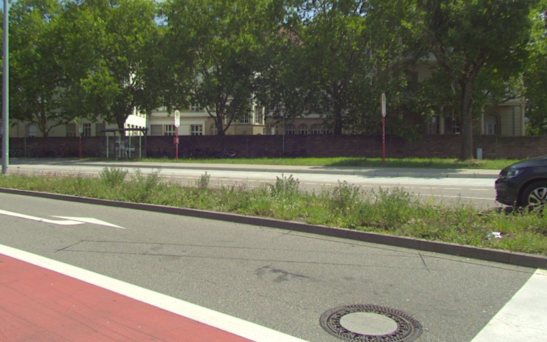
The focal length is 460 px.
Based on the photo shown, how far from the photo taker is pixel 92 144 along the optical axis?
4741 centimetres

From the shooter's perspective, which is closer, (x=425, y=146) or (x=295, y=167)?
(x=295, y=167)

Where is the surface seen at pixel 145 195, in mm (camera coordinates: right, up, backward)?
(-2873, -533, -10234)

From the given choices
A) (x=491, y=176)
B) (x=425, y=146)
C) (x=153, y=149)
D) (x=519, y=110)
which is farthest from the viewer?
(x=519, y=110)

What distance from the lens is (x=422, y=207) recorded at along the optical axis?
23.4 ft

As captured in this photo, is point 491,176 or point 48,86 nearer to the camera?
point 491,176

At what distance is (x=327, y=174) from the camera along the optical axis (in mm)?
21955

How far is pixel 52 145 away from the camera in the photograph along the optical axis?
4909 centimetres

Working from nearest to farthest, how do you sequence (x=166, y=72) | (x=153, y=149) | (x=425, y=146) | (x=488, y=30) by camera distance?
(x=488, y=30), (x=166, y=72), (x=425, y=146), (x=153, y=149)

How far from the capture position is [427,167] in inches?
873

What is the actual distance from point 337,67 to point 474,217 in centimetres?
2943

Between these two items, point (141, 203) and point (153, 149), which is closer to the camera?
point (141, 203)

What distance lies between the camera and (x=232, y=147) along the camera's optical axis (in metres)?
44.0

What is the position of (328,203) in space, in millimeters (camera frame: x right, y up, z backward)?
(982, -554, -8535)

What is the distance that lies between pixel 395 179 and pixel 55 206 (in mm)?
13118

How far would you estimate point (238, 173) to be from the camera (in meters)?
24.4

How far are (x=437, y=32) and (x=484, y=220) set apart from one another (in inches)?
839

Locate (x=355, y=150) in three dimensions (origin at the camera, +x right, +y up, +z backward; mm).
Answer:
(7422, 1858, -42812)

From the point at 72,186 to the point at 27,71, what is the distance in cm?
3412

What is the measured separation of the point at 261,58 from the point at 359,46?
26.1 ft

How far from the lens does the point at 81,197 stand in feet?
35.4

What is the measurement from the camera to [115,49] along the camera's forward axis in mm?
44267

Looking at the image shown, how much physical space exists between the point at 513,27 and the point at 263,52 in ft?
61.8
